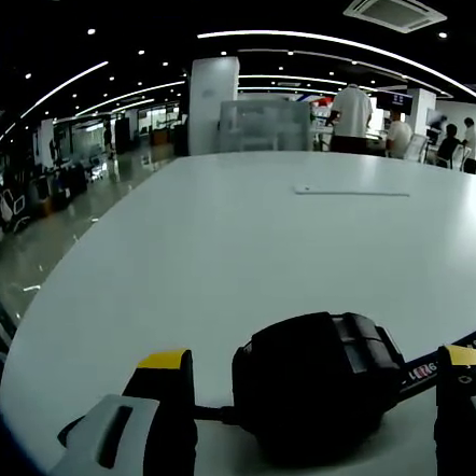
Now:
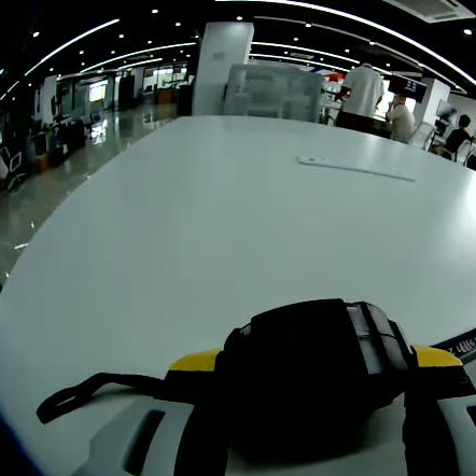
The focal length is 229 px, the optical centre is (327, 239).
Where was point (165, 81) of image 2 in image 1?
[159, 121]
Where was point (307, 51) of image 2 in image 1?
[293, 78]
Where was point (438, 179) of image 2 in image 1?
[437, 188]
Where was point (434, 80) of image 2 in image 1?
[419, 89]
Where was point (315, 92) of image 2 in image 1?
[305, 120]
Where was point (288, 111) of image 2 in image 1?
[281, 142]
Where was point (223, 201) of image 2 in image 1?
[228, 236]
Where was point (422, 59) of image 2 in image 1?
[405, 71]
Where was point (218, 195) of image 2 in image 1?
[222, 231]
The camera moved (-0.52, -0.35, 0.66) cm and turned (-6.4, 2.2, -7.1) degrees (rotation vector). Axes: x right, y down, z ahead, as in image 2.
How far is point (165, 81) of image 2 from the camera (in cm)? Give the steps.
In image 1: (159, 121)
Lens distortion: too large to triangulate
Estimated depth ≈ 349.2 cm
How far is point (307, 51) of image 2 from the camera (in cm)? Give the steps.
In image 1: (293, 78)
Lens distortion: too large to triangulate
Estimated depth ≈ 474.7 cm
